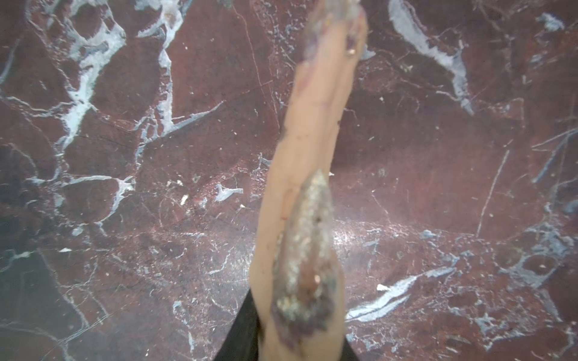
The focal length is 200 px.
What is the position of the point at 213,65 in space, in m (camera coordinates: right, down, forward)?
(-0.052, -0.077, 0.149)

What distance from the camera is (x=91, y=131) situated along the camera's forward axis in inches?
6.76

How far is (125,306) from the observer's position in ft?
0.682

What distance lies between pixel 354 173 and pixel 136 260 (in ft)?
0.698

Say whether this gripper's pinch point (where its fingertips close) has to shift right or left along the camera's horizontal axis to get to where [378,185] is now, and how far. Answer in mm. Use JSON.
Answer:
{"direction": "right", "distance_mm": 70}

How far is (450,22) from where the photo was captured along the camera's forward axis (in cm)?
12.7

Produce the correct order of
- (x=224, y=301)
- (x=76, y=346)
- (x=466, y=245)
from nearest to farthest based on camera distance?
(x=466, y=245)
(x=224, y=301)
(x=76, y=346)

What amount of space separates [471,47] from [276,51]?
125 millimetres

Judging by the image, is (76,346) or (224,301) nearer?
(224,301)

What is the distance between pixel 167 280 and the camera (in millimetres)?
195

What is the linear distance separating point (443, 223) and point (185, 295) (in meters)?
0.232

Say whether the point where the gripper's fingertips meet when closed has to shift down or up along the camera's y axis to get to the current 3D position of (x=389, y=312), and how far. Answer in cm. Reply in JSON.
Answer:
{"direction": "down", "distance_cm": 5.7}

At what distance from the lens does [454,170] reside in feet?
0.475

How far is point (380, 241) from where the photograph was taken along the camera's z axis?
0.162 m

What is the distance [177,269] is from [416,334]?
0.220m

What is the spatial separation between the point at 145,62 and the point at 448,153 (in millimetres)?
231

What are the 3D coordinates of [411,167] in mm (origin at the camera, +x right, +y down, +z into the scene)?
(93, -7, 148)

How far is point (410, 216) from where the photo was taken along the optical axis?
6.11 inches

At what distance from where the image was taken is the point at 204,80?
0.499ft

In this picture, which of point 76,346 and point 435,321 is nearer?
point 435,321

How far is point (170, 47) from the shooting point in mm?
150

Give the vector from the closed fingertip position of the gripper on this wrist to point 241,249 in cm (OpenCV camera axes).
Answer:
(-3.8, 0.8, 8.3)

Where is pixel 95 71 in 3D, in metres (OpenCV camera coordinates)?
(-0.150, -0.078, 0.161)

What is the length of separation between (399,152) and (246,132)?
0.114 m

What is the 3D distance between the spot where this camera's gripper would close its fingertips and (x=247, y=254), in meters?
0.091

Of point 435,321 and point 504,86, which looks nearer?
point 504,86

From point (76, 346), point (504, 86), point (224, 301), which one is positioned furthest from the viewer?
point (76, 346)
